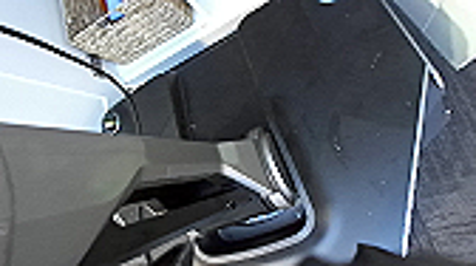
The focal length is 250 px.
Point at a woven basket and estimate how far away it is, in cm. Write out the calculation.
Position in the image: (120, 41)
Edges: (69, 32), (179, 32)
Span in the image = 179 - 69 = 110 px
Actual span ≈ 30.9 cm
Distance = focal length × actual span / span in the image = 250 × 30.9 / 110 = 70.2 cm
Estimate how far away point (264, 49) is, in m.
0.457
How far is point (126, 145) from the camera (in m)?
0.154
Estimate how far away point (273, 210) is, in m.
0.348
